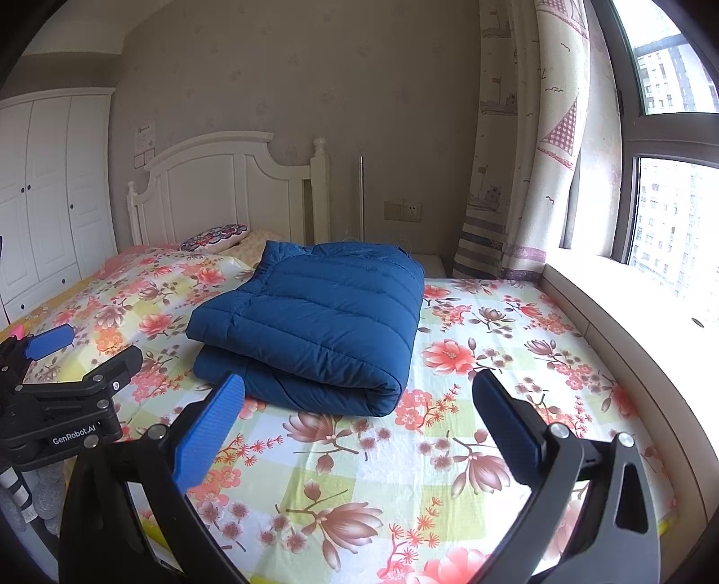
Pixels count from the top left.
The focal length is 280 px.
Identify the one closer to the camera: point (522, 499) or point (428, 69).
I'd say point (522, 499).
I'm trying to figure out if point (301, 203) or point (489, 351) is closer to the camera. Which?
Point (489, 351), I think.
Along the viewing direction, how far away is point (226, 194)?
Approximately 1.317 m.
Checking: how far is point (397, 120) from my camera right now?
Roughly 1.080 m from the viewpoint.
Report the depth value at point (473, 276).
I'd estimate 0.956 m.
